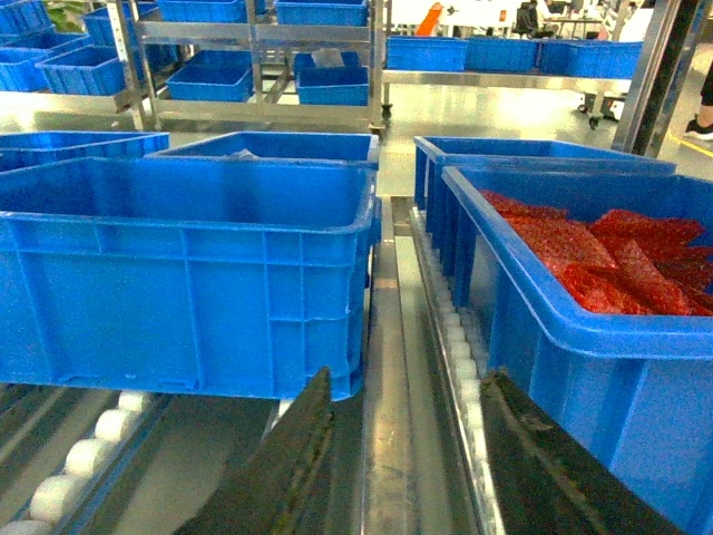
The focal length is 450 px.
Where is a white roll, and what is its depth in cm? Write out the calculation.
Pixel: (58, 493)
Edges: (38, 488), (72, 506)
Size in pixels = sqrt((72 - 38)^2 + (506 - 488)^2) = 38 px
True size ≈ 2.8 cm
Depth = focal length * true size / size in pixels = 450 * 2.8 / 38 = 33.2 cm
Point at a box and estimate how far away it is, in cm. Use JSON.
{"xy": [625, 381], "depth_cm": 22.2}
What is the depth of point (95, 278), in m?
0.352
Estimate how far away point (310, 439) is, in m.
0.079
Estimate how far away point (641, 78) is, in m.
0.834
